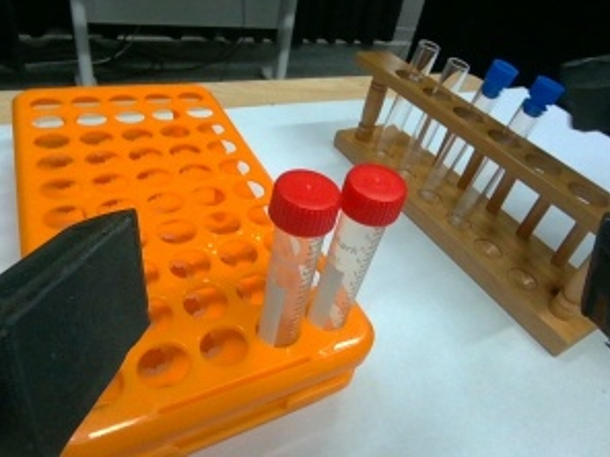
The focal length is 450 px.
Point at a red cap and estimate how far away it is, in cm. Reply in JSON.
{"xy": [303, 198], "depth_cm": 13.0}
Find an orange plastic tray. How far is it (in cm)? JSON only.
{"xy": [137, 147], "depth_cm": 25.7}
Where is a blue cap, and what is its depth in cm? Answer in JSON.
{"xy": [545, 91], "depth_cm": 25.0}
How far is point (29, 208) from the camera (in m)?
0.204
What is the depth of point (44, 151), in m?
0.238
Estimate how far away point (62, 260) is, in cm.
6.7
